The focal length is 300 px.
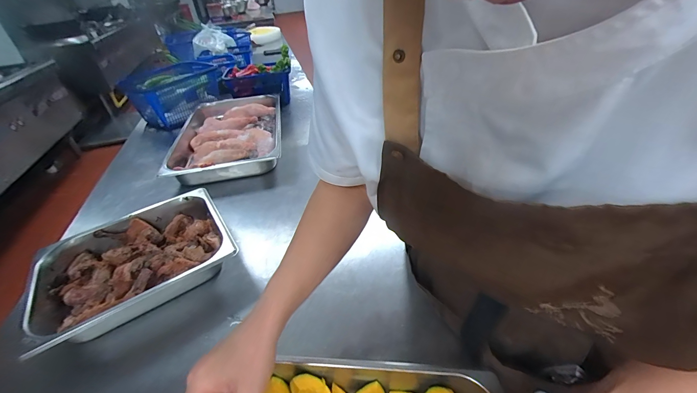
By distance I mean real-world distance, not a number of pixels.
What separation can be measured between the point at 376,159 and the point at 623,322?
0.714 ft

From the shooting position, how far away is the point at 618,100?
150 millimetres

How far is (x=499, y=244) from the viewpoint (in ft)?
0.73

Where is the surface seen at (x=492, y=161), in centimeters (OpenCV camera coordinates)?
(9.9, -2.4, 20.8)

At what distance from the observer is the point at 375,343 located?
18.19 inches

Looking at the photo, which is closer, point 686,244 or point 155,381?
point 686,244

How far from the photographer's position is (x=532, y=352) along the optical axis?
1.119 ft

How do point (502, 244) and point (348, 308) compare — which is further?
point (348, 308)

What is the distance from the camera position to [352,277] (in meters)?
0.56

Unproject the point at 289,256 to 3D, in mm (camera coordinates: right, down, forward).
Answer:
(-68, 70, 351)

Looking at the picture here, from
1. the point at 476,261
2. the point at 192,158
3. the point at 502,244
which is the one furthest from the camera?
the point at 192,158

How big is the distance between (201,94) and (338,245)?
1.02 m

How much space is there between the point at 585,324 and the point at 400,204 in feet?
0.56

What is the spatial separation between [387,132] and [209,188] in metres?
0.66

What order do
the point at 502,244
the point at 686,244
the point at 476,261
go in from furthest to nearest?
the point at 476,261
the point at 502,244
the point at 686,244

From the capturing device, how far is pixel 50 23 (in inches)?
74.74

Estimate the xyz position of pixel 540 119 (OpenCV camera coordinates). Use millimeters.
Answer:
(110, -44, 173)

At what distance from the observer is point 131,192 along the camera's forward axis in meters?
0.81

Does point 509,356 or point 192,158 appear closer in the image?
point 509,356

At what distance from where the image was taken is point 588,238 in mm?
182

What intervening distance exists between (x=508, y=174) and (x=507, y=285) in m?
0.10

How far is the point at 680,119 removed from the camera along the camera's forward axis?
0.14 m
